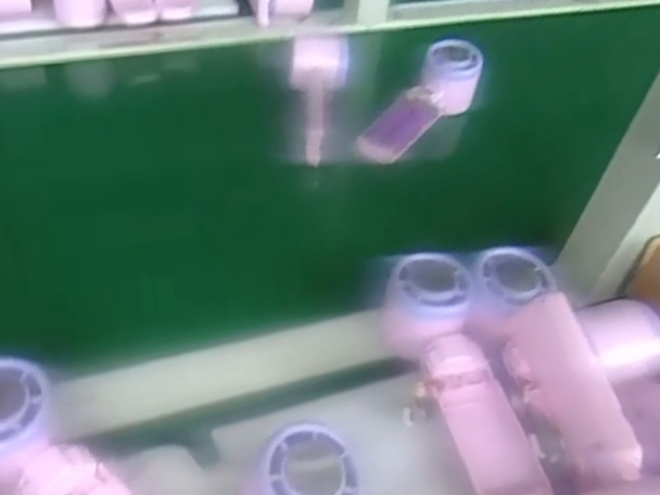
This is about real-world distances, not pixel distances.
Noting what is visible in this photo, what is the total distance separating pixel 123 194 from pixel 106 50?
0.623 ft

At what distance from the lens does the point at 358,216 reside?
2.814 ft

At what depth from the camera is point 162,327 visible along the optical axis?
894 mm

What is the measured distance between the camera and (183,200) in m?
0.857

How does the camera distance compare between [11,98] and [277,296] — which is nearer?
[11,98]

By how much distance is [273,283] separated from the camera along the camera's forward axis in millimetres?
908

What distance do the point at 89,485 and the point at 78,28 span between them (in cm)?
51.5

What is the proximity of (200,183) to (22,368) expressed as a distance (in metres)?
0.520

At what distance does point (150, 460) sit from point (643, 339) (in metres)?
0.319

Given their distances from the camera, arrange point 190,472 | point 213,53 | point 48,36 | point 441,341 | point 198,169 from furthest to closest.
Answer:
point 198,169 → point 213,53 → point 48,36 → point 441,341 → point 190,472

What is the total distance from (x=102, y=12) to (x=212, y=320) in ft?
1.384

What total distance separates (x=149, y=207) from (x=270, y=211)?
0.160 metres

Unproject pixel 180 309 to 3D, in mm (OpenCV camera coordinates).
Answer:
(-205, 86, 893)

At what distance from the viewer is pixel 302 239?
35.08 inches

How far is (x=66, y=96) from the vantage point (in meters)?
0.748

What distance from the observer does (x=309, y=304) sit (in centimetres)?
89.6

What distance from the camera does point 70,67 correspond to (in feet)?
2.409

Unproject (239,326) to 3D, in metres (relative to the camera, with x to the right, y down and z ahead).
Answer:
(-0.127, 0.110, 0.916)

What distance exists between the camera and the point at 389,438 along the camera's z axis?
41.3cm

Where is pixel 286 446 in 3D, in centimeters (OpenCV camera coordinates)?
(-2.2, 10.1, 33.3)

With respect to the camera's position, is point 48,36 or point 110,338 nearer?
point 48,36

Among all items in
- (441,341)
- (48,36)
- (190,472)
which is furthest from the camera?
(48,36)

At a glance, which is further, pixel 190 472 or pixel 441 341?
pixel 441 341
